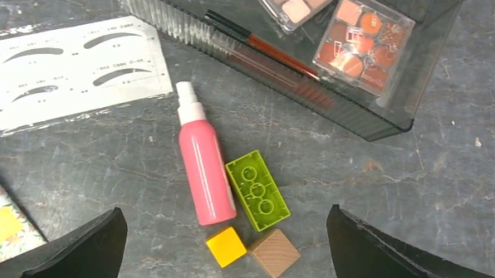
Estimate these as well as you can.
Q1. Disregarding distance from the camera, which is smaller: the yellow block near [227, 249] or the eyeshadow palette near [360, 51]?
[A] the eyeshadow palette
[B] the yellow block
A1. [B]

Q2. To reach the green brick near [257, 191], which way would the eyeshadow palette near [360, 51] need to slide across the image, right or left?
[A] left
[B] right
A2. [A]

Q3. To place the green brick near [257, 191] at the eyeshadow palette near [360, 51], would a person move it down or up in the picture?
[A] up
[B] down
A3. [A]

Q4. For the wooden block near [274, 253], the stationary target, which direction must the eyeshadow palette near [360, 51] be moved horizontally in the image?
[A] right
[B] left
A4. [B]

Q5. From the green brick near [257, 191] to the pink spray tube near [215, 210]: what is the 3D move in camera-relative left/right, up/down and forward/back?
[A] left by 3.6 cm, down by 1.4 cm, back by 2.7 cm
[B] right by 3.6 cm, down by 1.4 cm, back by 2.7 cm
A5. [A]

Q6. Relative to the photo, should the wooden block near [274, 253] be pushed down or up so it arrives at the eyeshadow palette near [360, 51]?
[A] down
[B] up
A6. [B]

